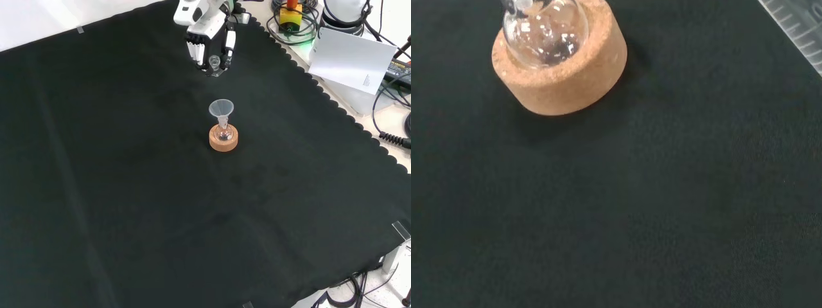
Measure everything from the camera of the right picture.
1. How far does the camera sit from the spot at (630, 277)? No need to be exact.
Roughly 23 cm.
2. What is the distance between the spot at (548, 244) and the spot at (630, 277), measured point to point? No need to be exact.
Roughly 5 cm.
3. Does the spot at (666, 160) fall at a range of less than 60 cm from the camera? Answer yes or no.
Yes.
